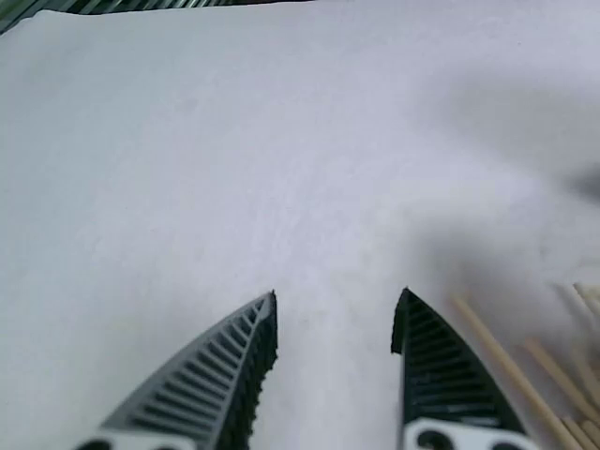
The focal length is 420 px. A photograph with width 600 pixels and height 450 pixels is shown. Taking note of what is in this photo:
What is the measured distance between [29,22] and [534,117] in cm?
54.2

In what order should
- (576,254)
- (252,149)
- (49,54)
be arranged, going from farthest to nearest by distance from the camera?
(49,54)
(252,149)
(576,254)

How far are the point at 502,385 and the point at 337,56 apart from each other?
0.27 metres

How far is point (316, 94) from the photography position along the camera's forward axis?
321mm

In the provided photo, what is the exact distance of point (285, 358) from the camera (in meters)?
0.20

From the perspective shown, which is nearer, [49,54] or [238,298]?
[238,298]

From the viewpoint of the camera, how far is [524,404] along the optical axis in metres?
0.18

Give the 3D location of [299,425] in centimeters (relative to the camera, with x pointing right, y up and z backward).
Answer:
(-0.1, -8.8, -18.7)

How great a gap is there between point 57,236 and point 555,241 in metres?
0.30

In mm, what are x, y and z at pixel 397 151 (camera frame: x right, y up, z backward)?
(62, 48, -272)

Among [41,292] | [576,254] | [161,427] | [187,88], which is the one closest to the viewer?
[161,427]

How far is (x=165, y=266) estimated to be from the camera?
25.0cm

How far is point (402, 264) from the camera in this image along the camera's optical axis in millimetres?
224

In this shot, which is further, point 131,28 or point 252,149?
point 131,28

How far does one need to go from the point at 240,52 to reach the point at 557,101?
0.25m

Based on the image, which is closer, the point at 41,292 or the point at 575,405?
the point at 575,405

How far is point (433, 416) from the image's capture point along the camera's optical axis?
8.4cm

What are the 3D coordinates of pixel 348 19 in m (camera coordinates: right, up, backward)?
(0.042, 0.182, -0.375)

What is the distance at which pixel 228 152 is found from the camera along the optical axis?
0.30 metres

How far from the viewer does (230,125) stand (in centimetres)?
31.7

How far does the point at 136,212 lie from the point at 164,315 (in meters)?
0.08

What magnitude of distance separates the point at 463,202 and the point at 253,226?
4.83 inches

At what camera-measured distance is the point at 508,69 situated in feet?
0.99
